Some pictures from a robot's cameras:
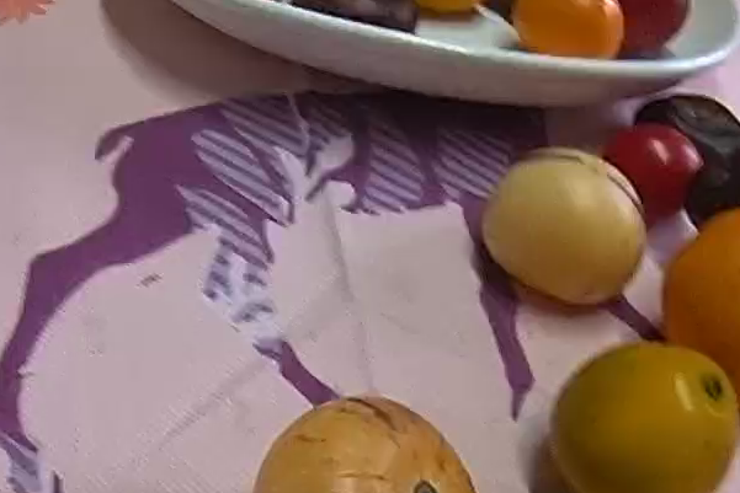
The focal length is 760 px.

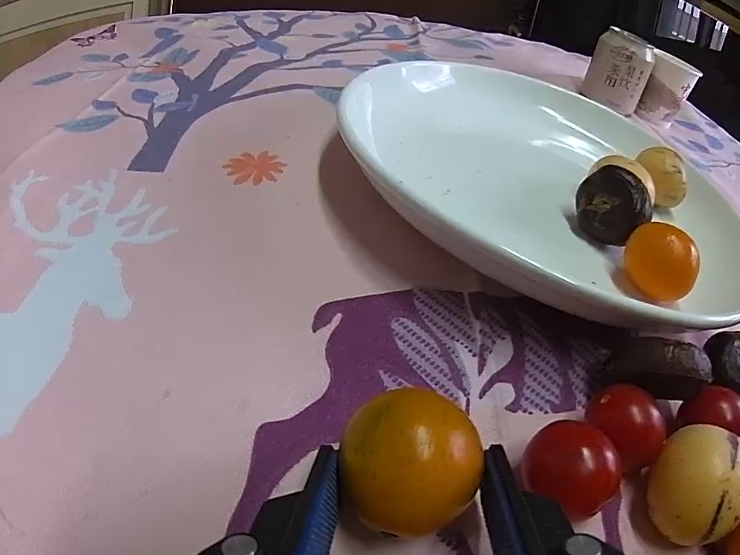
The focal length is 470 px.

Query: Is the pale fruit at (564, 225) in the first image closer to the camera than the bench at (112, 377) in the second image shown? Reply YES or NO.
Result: NO
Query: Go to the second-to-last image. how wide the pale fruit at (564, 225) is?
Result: ~0.040 m
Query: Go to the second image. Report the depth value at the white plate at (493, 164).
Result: ~0.255 m
